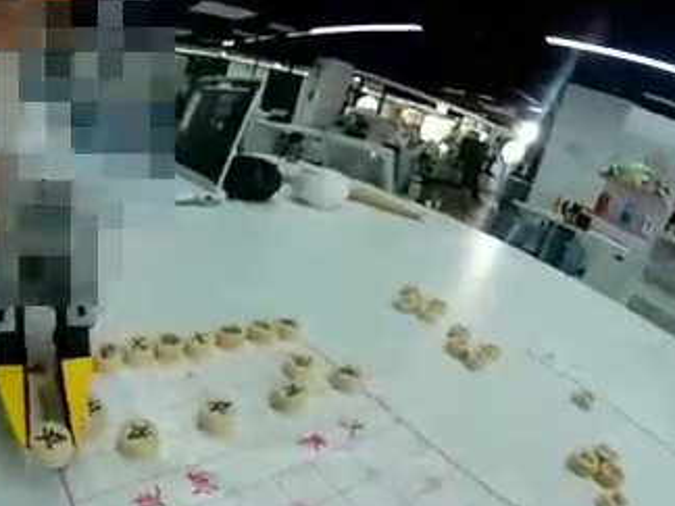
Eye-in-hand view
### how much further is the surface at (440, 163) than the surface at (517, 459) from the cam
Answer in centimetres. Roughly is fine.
486

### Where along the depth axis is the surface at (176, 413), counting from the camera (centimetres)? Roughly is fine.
28

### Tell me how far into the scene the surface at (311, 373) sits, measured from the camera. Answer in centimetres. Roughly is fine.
36

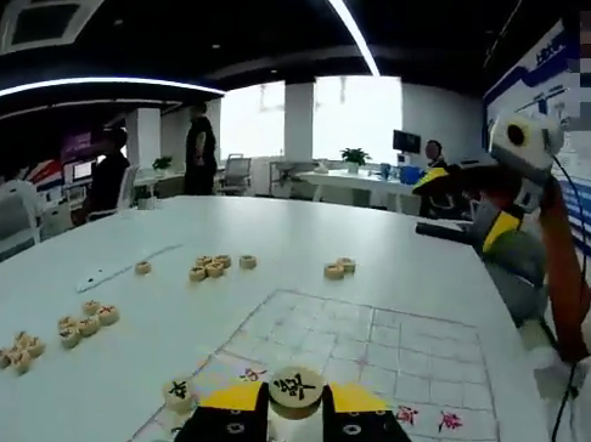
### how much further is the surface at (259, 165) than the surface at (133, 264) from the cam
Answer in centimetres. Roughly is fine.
470

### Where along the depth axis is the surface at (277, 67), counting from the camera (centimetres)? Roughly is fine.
426

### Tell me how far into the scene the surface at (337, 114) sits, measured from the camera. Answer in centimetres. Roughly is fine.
452

